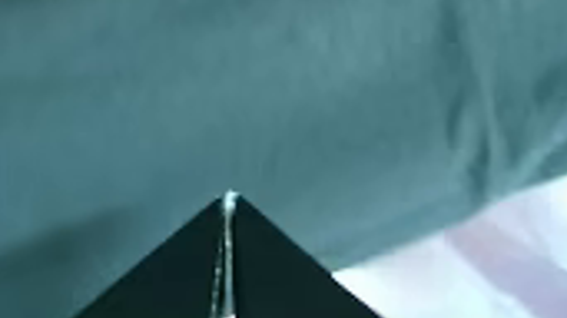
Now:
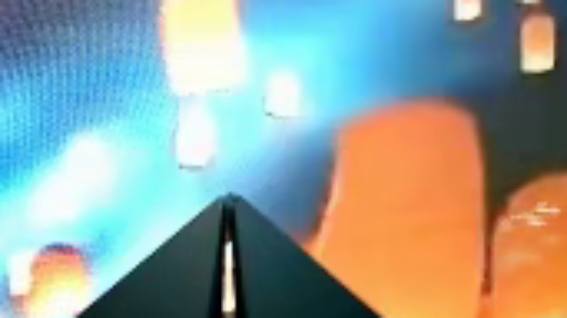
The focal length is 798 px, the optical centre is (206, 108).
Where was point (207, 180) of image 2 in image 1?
out of view
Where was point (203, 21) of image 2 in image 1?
out of view
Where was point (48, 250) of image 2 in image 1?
out of view
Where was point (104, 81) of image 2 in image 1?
out of view
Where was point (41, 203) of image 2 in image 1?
out of view
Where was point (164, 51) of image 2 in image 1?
out of view
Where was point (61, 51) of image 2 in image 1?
out of view
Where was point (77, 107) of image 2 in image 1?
out of view
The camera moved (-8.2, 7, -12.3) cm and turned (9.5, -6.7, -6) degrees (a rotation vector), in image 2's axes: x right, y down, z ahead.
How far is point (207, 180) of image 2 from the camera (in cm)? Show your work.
Match in image 1: out of view, so can't triangulate
Depth ≈ 32.0 cm
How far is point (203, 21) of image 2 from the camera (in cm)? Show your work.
Match in image 1: out of view, so can't triangulate
Depth ≈ 30.8 cm
